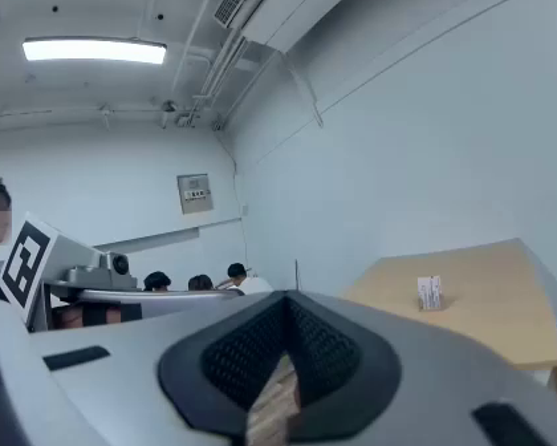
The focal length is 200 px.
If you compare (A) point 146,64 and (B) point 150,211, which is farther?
(B) point 150,211

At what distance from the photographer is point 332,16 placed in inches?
50.62

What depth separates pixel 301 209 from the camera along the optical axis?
212.1 centimetres

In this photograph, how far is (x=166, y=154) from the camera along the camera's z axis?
2.516m

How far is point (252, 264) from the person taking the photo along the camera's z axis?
10.287 feet

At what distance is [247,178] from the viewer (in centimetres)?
283.8

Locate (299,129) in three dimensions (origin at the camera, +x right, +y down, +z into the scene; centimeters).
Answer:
(21.2, -96.3, 191.2)

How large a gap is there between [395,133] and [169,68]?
2502 millimetres

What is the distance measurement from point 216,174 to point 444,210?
9.209ft

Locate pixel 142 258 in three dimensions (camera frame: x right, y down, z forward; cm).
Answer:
(-171.6, 48.1, 228.3)

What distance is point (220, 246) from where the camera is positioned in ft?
9.300

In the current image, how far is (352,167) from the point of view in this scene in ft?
5.130

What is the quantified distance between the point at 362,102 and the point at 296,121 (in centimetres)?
76.0

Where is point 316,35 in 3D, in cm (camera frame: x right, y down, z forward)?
(37.7, -187.7, 148.1)

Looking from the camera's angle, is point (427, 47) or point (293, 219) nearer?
point (427, 47)

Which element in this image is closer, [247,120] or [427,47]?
[427,47]

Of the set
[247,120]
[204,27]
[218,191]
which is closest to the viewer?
[204,27]

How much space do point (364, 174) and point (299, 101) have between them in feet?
3.409

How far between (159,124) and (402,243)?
3327mm

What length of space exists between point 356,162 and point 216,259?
221.7 cm

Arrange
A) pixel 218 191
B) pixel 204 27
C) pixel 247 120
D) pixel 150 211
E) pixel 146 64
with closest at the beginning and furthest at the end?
pixel 204 27 < pixel 146 64 < pixel 150 211 < pixel 247 120 < pixel 218 191

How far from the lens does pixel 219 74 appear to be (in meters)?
1.924

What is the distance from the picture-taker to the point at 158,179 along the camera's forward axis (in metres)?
2.439
